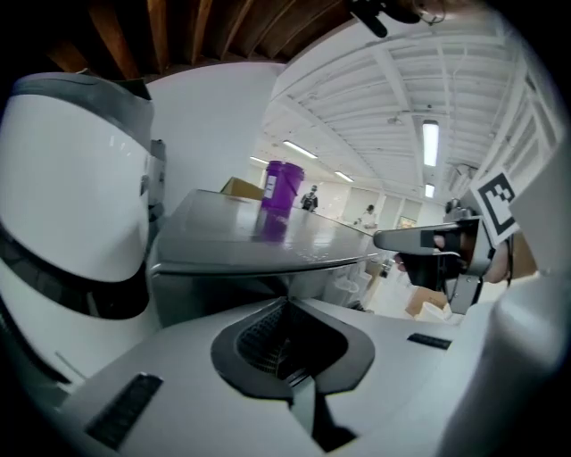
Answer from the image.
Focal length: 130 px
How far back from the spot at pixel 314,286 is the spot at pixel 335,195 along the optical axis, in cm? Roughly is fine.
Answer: 563
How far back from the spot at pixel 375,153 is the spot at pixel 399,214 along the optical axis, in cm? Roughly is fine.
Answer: 154
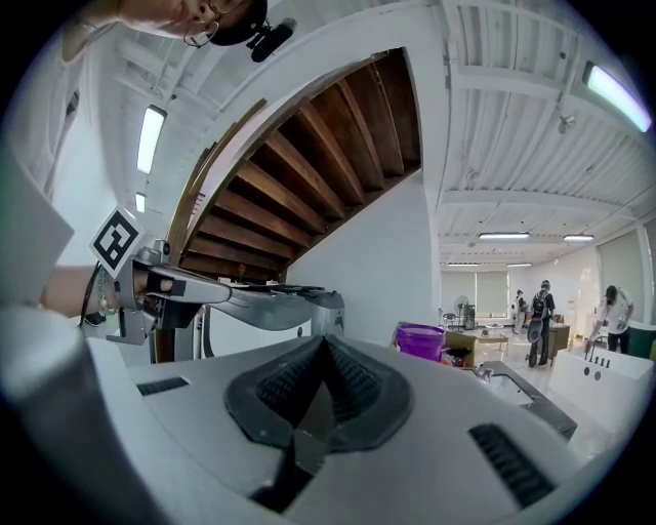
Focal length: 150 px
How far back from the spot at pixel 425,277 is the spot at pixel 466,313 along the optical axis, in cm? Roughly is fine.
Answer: 268
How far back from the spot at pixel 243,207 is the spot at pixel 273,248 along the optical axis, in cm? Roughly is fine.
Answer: 57
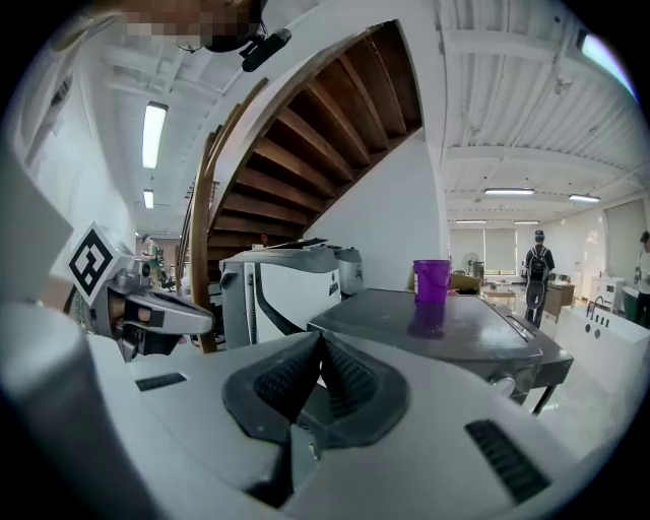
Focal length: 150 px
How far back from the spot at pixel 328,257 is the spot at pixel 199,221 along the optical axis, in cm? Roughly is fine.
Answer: 33
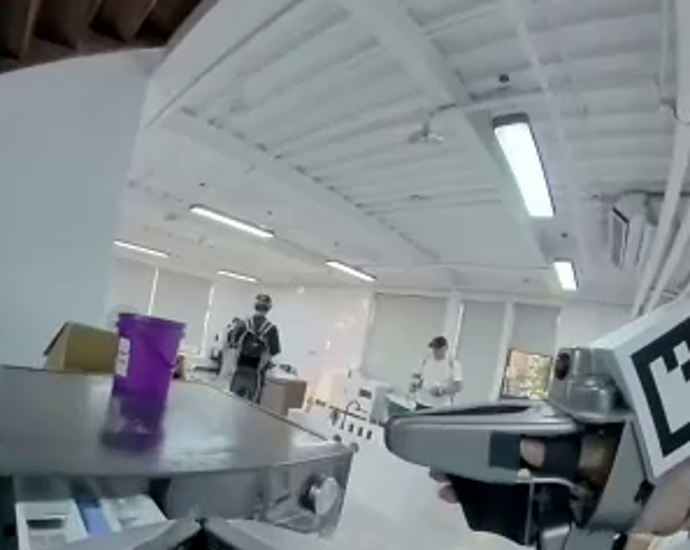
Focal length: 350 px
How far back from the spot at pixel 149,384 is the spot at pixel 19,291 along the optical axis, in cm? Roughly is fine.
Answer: 44
